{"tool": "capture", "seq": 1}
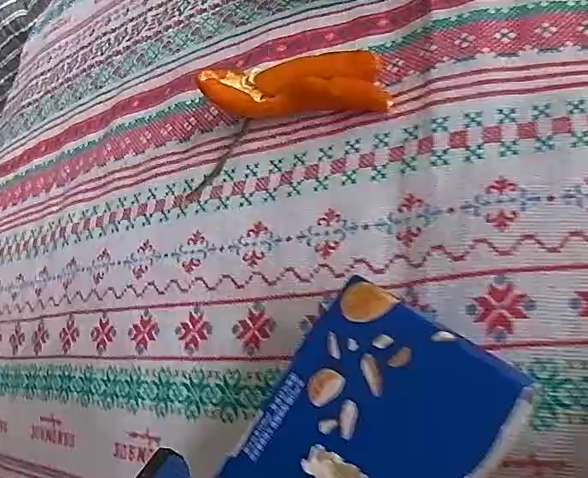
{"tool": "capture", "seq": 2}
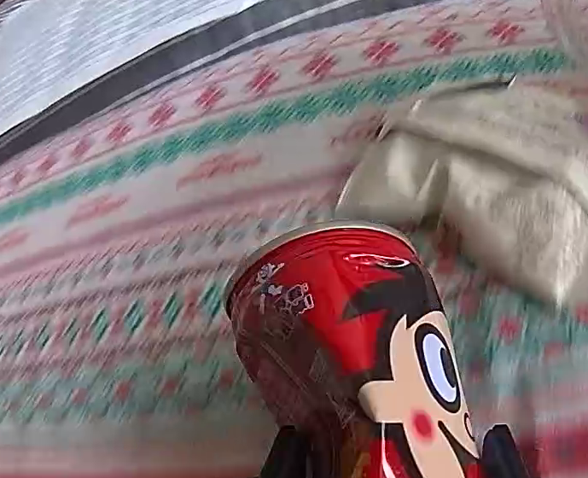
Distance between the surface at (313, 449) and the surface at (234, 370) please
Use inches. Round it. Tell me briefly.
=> Best guess: 3 inches.
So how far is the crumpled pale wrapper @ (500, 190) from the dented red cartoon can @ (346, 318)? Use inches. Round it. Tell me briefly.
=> Straight line: 3 inches.
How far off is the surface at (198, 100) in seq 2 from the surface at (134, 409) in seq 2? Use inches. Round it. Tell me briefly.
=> Around 6 inches.
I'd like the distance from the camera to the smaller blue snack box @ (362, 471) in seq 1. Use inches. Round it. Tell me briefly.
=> 4 inches from the camera.
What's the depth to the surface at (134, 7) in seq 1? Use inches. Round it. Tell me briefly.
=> 13 inches from the camera.
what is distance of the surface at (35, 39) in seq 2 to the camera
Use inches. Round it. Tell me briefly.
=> The surface at (35, 39) in seq 2 sits about 14 inches away.
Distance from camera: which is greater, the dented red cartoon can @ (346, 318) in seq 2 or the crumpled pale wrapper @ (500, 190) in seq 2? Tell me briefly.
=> Probably the crumpled pale wrapper.
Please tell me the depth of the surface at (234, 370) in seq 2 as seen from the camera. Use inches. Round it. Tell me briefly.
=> 6 inches, roughly.
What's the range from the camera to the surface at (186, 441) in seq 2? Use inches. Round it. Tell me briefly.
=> The depth is 6 inches.
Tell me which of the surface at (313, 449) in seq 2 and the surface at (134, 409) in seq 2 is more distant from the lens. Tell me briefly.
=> the surface at (134, 409) in seq 2
